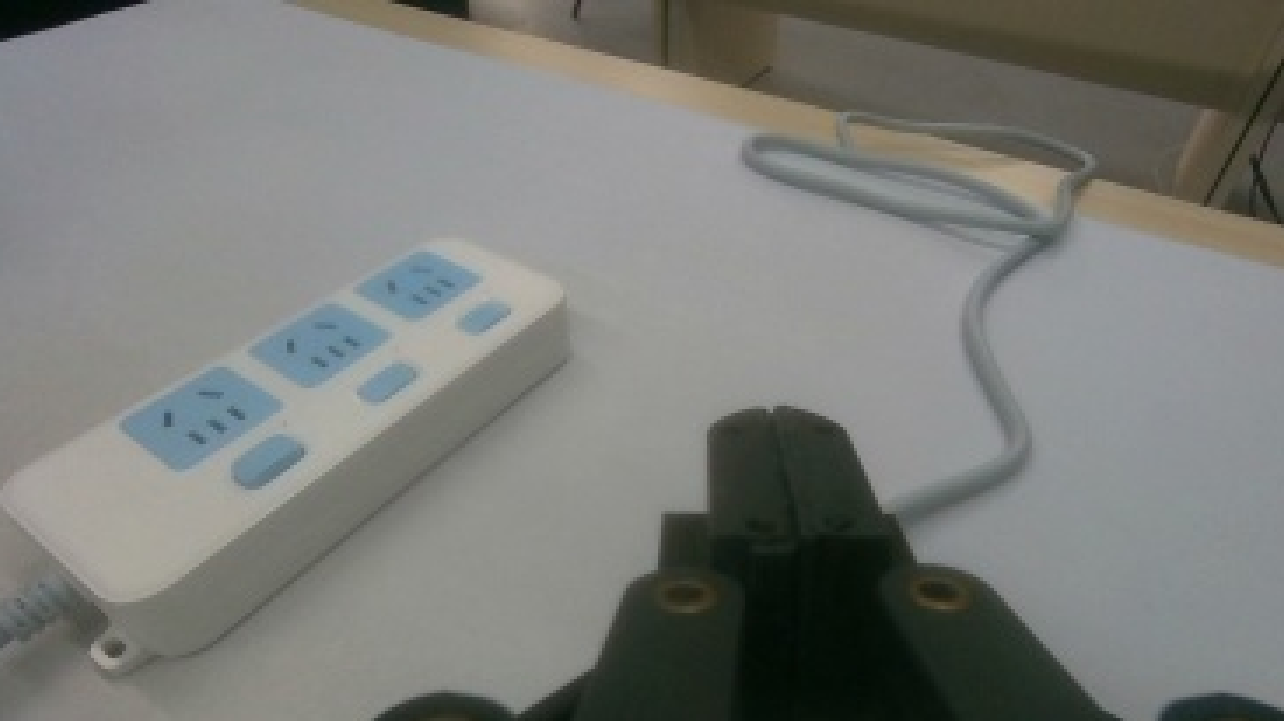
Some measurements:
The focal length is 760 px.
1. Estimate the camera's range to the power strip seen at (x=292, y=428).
The camera is 0.224 meters from the power strip seen at (x=292, y=428).
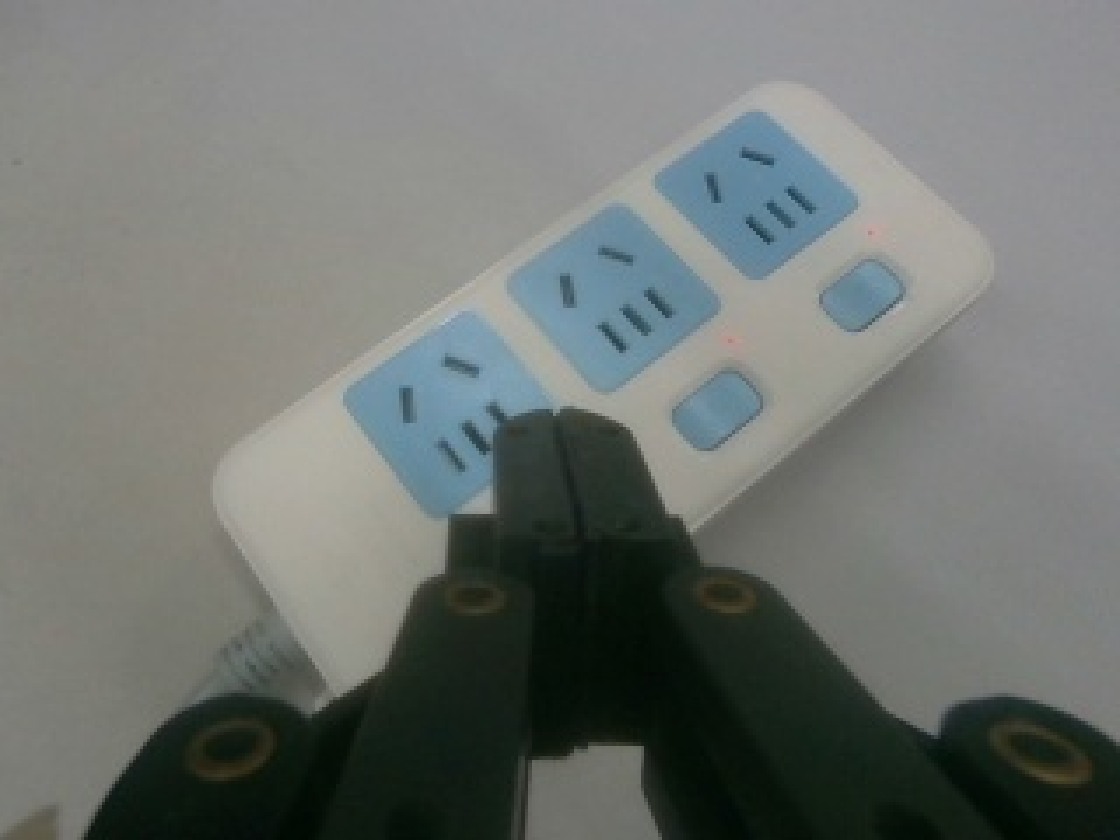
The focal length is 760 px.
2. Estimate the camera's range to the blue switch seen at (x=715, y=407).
The camera is 0.153 meters from the blue switch seen at (x=715, y=407).
